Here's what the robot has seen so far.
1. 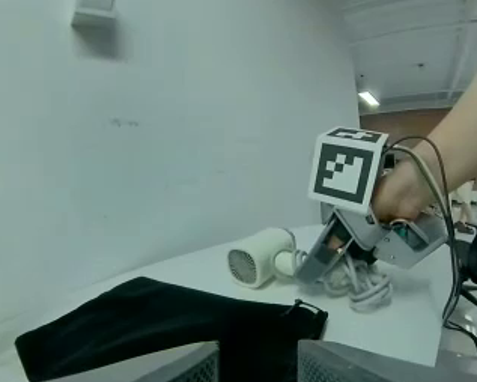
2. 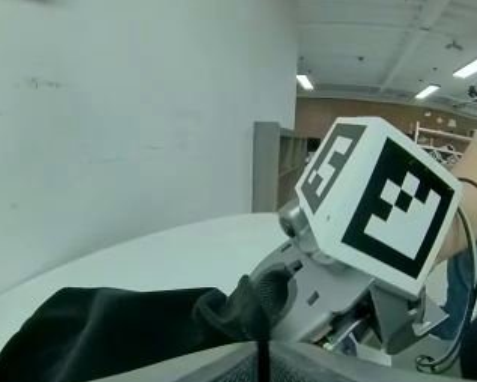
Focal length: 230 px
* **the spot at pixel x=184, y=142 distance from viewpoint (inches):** 28
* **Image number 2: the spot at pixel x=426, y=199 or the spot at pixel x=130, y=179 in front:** spot at pixel x=426, y=199
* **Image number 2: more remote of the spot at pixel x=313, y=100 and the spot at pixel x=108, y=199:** spot at pixel x=313, y=100
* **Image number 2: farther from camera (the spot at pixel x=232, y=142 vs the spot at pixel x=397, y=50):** spot at pixel x=397, y=50
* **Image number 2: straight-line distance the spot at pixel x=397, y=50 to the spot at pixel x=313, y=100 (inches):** 87
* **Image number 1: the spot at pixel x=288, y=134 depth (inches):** 39
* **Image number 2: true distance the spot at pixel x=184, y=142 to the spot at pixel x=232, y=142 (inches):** 13
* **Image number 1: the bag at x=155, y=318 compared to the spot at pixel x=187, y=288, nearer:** bag at x=155, y=318
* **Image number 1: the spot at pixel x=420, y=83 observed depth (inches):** 151
